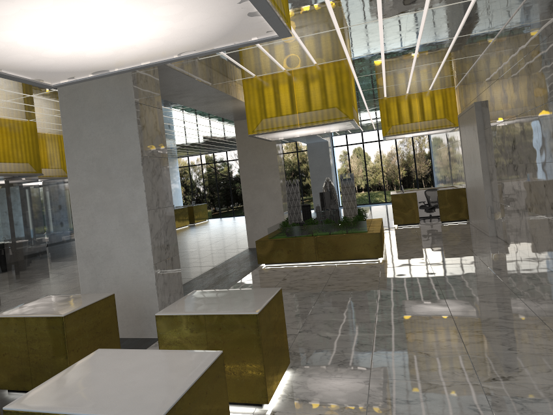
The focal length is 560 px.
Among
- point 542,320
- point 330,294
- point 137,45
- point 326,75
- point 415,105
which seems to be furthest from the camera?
point 415,105

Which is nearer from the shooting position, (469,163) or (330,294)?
(330,294)

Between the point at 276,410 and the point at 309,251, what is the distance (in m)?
11.3

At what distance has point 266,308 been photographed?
6.98 meters

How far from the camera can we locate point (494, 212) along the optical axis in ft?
69.1

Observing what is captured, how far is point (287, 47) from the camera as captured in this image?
14264 mm

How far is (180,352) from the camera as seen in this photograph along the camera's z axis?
506cm

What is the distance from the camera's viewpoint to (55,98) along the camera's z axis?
15.7 meters

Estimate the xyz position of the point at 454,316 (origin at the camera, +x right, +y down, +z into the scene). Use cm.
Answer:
(291, 186, 1056)

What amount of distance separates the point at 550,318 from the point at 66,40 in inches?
342

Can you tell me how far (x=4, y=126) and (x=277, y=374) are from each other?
574 inches

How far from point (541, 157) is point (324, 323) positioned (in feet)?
21.7

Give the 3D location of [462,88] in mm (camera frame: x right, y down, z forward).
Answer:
(7268, -4812, 25091)

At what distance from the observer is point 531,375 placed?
7.59 metres

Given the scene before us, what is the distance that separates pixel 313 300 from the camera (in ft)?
41.2

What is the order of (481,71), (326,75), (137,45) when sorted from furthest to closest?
(481,71) > (326,75) > (137,45)

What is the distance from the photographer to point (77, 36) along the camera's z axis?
4804mm

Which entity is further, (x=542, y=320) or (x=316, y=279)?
(x=316, y=279)

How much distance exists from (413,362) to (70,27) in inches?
246

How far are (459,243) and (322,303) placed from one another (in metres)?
9.15

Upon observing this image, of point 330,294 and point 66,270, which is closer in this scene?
point 330,294

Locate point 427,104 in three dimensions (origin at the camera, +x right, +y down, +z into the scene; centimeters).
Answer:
(646, -458, 2715)

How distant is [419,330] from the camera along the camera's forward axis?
9.79 metres
